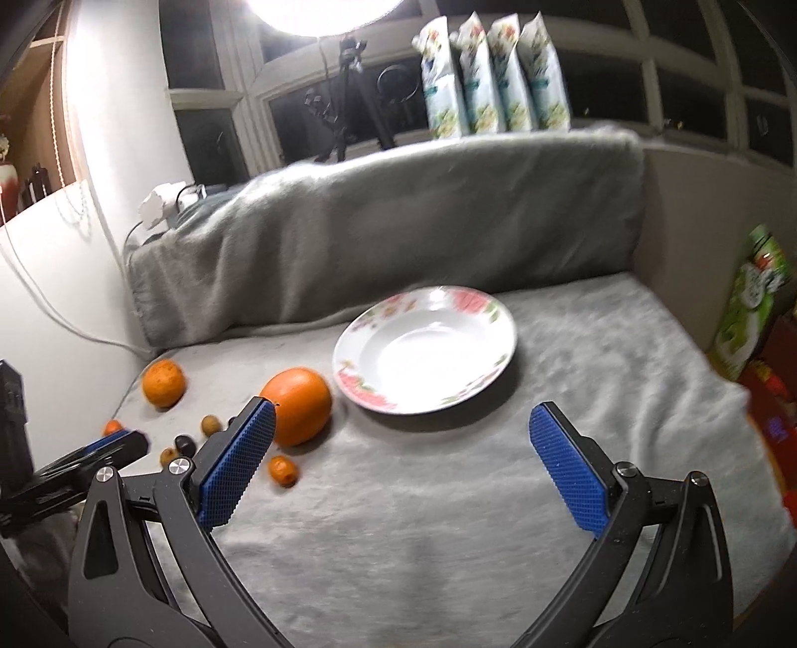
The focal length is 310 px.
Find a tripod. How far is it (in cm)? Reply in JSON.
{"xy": [333, 117], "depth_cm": 35.7}
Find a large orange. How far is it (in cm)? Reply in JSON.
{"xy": [300, 395], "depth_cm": 23.9}
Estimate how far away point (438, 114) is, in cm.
42.1
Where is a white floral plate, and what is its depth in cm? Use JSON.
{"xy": [422, 352], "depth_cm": 31.8}
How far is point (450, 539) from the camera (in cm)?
15.8
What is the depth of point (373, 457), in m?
0.229
